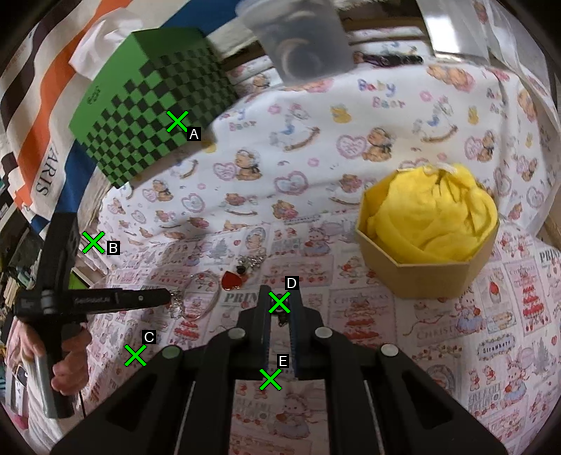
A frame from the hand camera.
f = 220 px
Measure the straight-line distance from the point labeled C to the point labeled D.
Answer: 0.229 meters
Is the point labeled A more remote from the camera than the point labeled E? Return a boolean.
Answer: True
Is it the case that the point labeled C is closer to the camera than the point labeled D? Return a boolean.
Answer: False
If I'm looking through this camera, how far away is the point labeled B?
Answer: The point labeled B sits about 0.428 meters away.
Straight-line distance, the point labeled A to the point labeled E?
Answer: approx 0.232 meters
